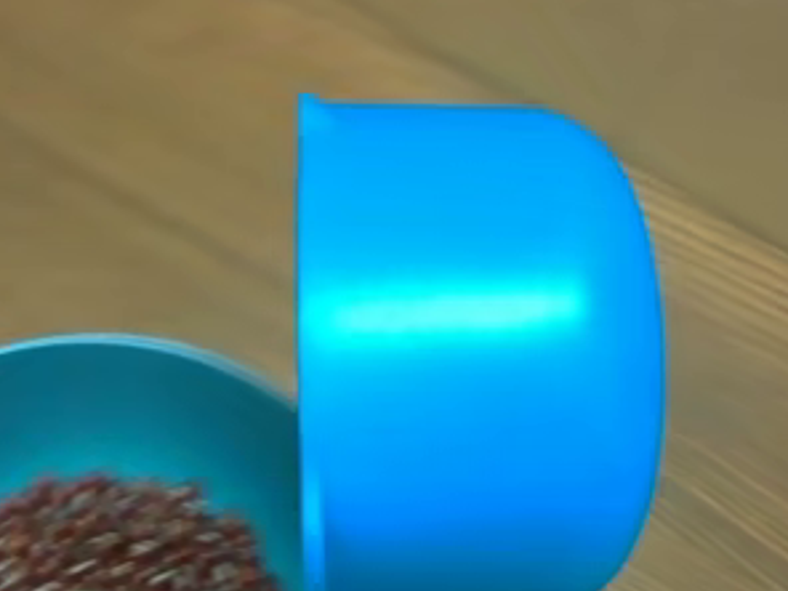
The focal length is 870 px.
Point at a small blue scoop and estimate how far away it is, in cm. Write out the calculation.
Position in the image: (477, 286)
Edge pixels: (298, 365), (660, 359)
Span in the image = sqrt((660 - 298)**2 + (365 - 359)**2) = 362 px
True span ~ 4.5 cm
Distance from the camera = focal length * true span / span in the image = 870 * 4.5 / 362 = 10.8 cm
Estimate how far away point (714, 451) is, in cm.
38.0
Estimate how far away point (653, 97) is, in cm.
45.7
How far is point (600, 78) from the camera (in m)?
0.454
